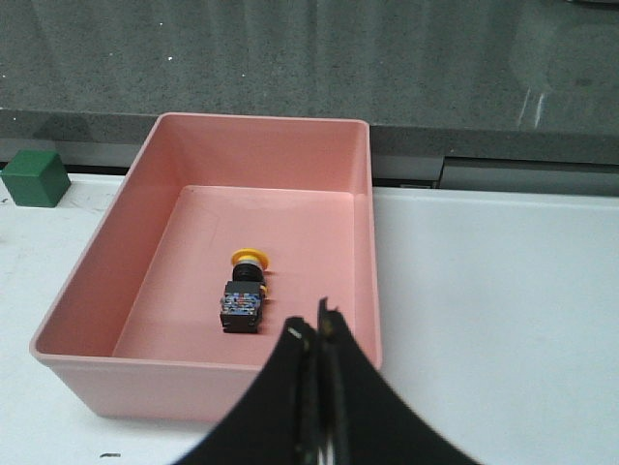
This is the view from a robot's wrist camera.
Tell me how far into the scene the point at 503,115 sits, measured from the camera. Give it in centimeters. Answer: 56.4
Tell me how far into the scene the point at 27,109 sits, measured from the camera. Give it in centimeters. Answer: 56.3
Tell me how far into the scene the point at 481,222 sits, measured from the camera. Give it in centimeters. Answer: 56.4
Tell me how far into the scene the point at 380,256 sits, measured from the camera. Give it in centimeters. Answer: 52.4
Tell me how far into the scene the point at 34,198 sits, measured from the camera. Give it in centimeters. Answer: 56.9
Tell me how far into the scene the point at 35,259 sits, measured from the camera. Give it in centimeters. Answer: 51.9
